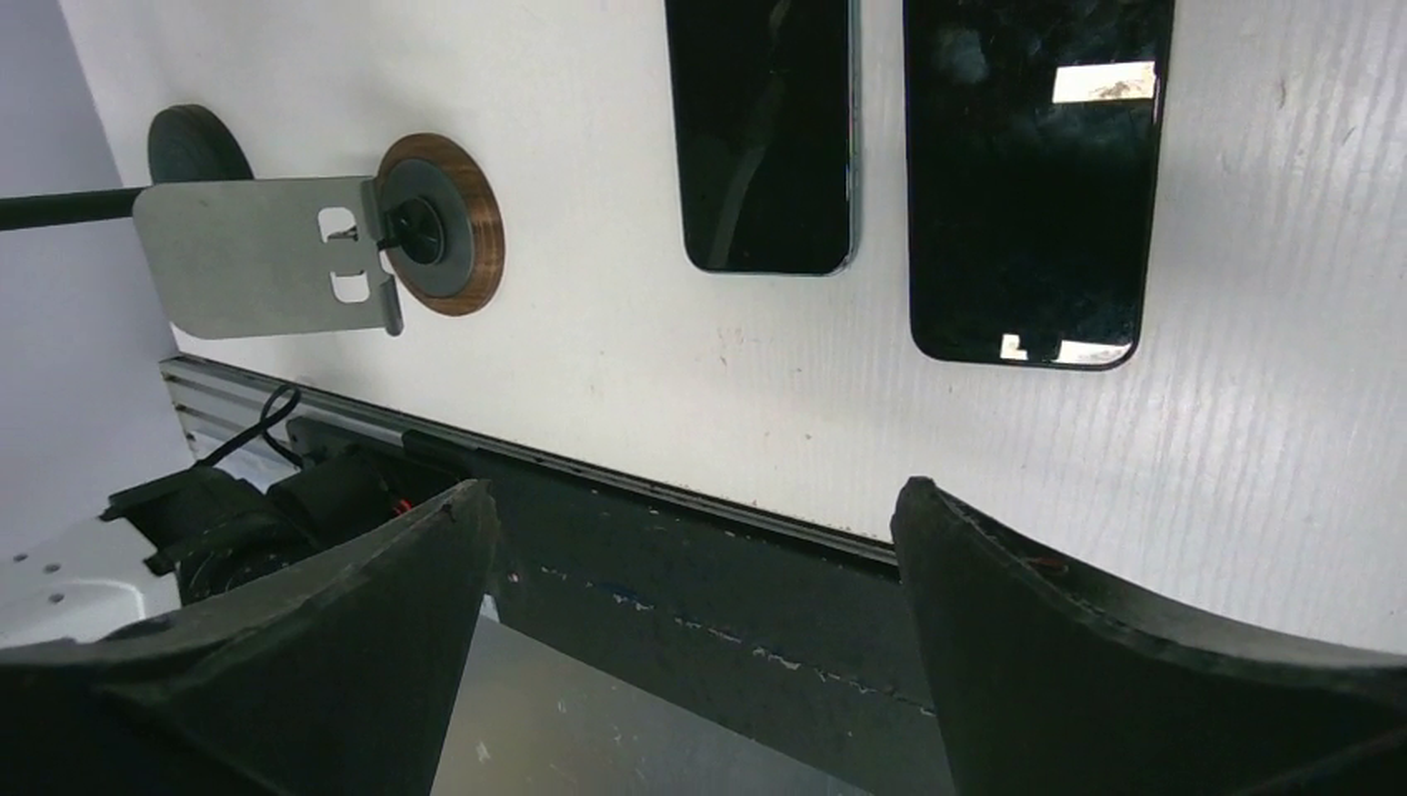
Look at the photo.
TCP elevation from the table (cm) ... 14.5
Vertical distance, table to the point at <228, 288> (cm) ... 10.5
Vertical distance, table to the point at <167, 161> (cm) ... 1.7
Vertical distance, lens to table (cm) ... 25.4
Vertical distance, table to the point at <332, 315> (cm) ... 7.7
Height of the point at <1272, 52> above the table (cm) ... 0.0
